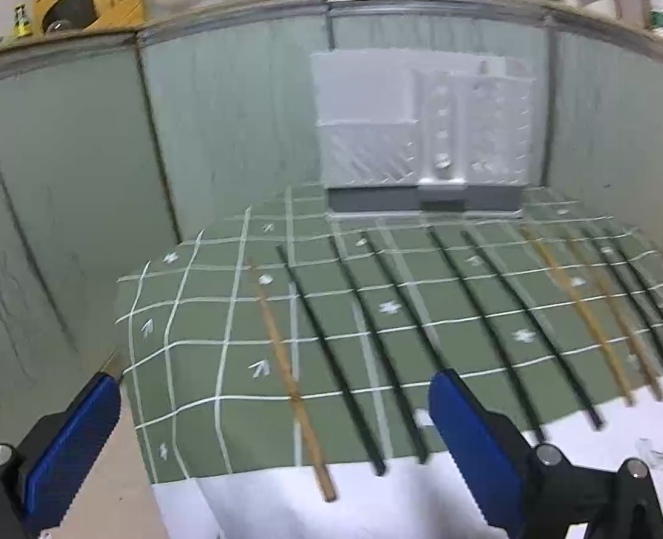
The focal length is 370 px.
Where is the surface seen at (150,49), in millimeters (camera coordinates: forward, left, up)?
(678, 396, 515)

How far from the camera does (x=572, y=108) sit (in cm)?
59.4

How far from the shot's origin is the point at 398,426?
0.198 meters

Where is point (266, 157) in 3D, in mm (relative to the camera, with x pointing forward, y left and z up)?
(797, 140, 251)

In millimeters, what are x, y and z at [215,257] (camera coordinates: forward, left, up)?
(349, 112, 12)

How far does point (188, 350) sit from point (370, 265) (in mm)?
171

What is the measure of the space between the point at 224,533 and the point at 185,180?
83.4 centimetres

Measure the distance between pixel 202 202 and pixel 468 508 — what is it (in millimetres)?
883

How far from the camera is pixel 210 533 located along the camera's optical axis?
19.8 centimetres

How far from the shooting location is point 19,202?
0.447 metres

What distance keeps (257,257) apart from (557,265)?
0.299 meters

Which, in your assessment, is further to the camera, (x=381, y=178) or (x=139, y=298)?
(x=381, y=178)

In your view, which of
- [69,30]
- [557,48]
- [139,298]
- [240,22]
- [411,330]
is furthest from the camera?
[69,30]

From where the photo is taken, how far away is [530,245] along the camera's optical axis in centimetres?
35.6

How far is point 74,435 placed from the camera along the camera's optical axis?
0.068m

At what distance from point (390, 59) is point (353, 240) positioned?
191mm

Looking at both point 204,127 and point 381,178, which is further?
point 204,127

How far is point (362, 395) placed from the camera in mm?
217

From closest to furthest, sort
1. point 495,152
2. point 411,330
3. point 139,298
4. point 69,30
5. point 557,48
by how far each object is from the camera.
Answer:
point 411,330 → point 139,298 → point 495,152 → point 557,48 → point 69,30

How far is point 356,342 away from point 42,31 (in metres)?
1.368

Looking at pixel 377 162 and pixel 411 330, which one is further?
pixel 377 162

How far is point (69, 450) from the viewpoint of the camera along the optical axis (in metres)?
0.065

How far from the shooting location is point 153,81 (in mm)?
722
